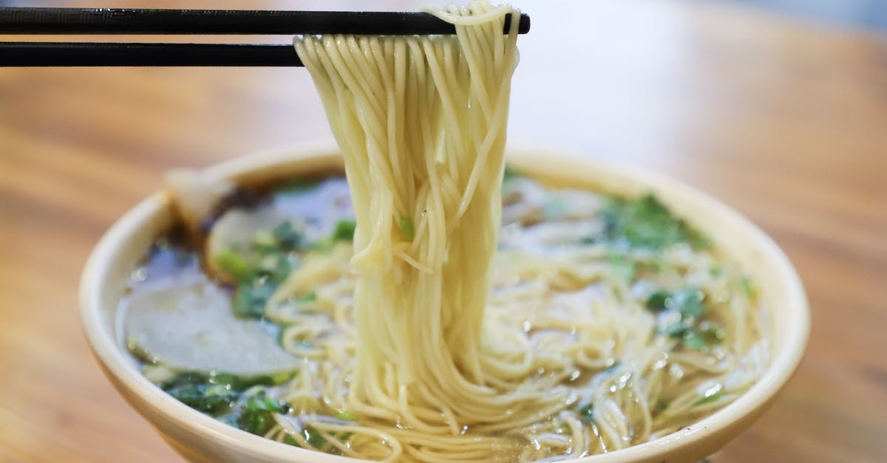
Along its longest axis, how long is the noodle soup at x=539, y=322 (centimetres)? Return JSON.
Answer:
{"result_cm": 18.9}
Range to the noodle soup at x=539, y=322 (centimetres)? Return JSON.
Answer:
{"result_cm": 36.9}
